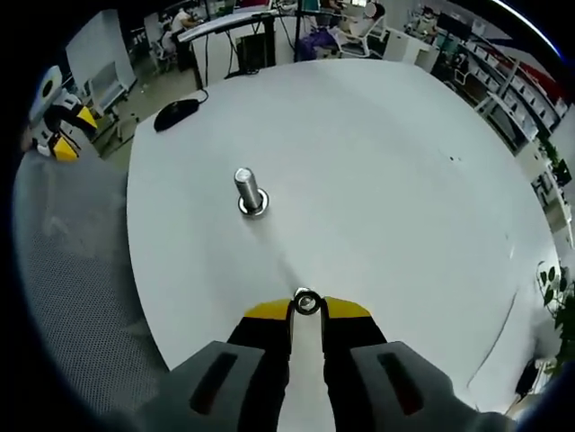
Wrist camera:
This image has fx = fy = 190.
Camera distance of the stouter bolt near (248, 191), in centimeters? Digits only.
18.0
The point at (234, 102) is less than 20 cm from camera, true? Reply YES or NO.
NO
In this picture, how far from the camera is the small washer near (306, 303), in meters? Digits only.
0.121
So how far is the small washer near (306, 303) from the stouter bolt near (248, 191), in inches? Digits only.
4.6
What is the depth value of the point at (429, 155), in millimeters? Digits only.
288
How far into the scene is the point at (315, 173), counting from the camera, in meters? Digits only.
0.252
